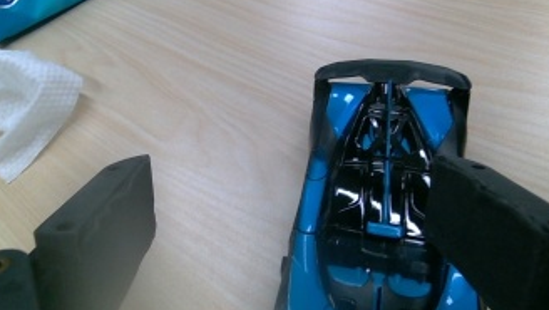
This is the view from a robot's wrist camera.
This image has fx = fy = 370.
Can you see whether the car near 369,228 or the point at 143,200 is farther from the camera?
The car near 369,228, it's more distant.
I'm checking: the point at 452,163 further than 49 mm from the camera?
Yes
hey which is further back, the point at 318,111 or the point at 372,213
The point at 318,111, by depth.
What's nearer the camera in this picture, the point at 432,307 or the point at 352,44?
The point at 432,307 sits closer.
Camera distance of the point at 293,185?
I'd say 176 mm.
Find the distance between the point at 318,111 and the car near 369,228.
Around 61 mm.
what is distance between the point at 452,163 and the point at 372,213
I get 48 mm.
